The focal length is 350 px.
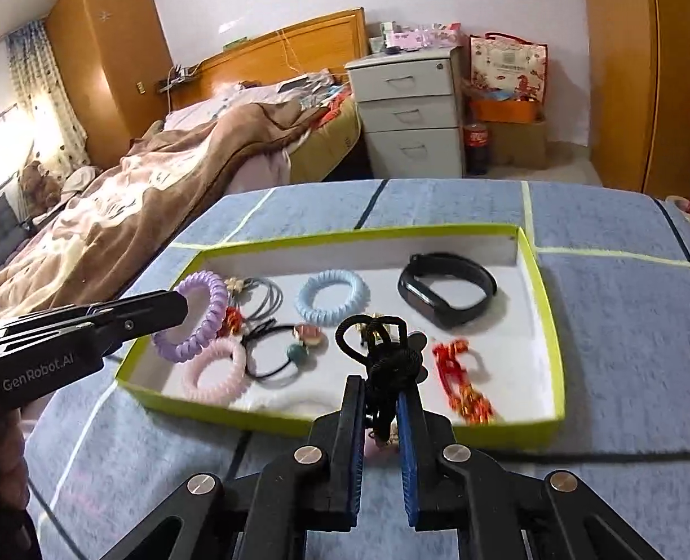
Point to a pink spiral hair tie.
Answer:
(214, 370)

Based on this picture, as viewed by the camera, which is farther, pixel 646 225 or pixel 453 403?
pixel 646 225

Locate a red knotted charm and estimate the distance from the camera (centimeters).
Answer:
(462, 378), 17.7 centimeters

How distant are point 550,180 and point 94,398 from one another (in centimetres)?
161.3

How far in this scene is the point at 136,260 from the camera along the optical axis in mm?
586

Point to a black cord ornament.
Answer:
[380, 350]

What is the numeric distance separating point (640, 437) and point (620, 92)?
1.202 meters

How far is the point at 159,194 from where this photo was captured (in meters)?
0.796

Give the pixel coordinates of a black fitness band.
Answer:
(448, 288)

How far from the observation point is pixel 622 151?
0.825 m

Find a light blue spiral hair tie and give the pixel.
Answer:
[332,297]

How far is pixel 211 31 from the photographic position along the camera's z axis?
5.497 feet

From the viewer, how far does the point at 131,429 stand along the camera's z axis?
0.208 meters

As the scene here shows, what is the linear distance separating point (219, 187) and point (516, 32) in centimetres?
144.7

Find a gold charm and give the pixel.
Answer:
(234,285)

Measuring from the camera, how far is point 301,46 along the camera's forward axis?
4.902 feet

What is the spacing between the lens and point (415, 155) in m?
1.327

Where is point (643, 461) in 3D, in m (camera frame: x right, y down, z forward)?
(0.148, 0.090, 0.107)

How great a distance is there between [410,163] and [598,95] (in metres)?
0.898

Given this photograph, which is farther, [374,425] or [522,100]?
[522,100]

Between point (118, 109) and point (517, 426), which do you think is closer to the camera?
point (517, 426)

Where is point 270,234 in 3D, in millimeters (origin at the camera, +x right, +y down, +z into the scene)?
(-79, -49, 361)

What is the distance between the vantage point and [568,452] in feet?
0.426
